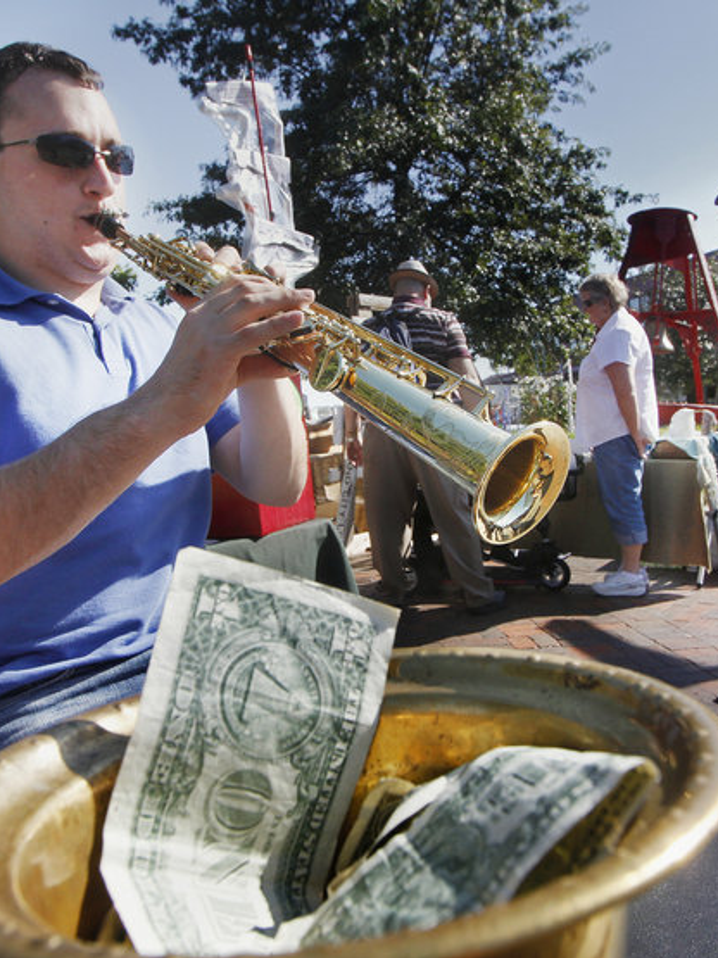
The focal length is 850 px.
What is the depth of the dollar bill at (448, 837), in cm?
62.1
